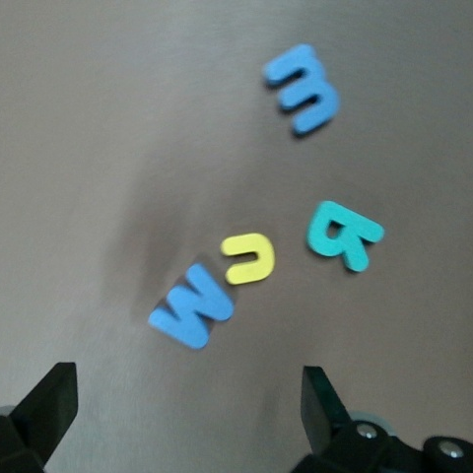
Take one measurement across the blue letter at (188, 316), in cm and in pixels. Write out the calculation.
True size: about 3.6 cm
Opposite edges: (172, 336), (217, 283)
Apparent size = sqrt((217 - 172)^2 + (336 - 283)^2) = 70 px
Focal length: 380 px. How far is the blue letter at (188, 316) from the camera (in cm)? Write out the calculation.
Distance from the camera = focal length * true size / apparent size = 380 * 3.6 / 70 = 19.5 cm
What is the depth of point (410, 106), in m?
0.188
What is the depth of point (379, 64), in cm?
18.6
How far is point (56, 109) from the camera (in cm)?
19.0
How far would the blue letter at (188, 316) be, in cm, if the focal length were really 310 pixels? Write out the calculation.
Distance from the camera = focal length * true size / apparent size = 310 * 3.6 / 70 = 15.9 cm
